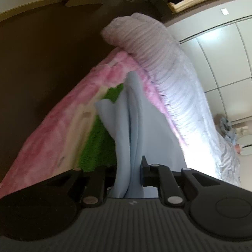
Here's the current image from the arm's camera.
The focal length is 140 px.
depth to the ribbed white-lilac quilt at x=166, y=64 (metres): 0.56
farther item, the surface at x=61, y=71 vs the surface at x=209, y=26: surface at x=209, y=26
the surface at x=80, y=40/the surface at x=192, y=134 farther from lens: surface at x=80, y=40
